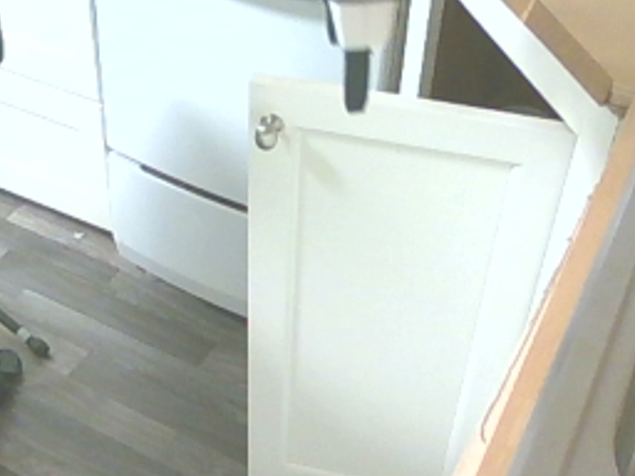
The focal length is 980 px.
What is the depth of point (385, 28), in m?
0.723
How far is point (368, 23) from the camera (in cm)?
71.8
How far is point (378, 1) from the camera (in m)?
0.708
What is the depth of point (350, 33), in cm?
72.2
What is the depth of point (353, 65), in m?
0.800
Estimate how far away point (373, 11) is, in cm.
71.2
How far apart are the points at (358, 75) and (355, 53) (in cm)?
2.8
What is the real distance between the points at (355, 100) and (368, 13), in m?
0.135
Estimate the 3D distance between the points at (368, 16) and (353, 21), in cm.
1.1
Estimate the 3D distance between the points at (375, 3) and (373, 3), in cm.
0.2
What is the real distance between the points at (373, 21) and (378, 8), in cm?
1.1
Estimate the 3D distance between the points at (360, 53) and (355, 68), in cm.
1.8
